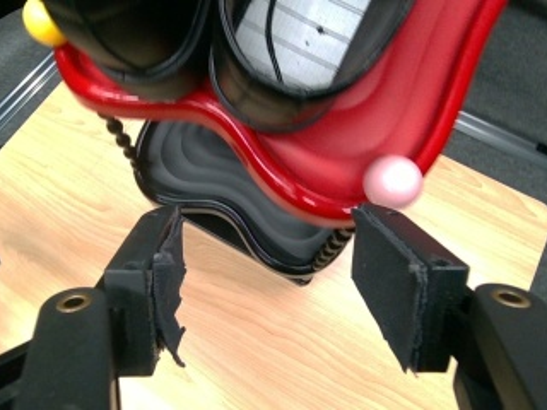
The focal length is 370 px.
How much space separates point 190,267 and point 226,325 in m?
0.095

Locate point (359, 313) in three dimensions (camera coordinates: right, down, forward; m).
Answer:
(0.116, 0.148, 0.519)

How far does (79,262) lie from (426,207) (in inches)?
20.35

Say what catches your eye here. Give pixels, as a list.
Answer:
- pink knob [392, 181]
- red rack [322, 183]

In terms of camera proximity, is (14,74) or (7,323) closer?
(7,323)

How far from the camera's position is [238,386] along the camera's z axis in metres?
0.479

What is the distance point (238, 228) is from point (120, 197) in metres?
0.221

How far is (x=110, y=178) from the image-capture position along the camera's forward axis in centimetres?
56.0

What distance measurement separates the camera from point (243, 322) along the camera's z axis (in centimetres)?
50.5

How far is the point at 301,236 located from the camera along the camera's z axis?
0.446m

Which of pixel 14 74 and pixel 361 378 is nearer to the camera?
pixel 361 378

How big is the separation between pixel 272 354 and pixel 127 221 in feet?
0.926

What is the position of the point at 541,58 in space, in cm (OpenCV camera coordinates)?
(97.1, -53.4, 144.5)

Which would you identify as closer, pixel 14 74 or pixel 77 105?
pixel 77 105

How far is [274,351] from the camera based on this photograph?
19.53 inches

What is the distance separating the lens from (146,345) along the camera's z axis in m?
0.068

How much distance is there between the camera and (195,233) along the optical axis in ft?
1.774

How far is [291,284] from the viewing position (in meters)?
0.526
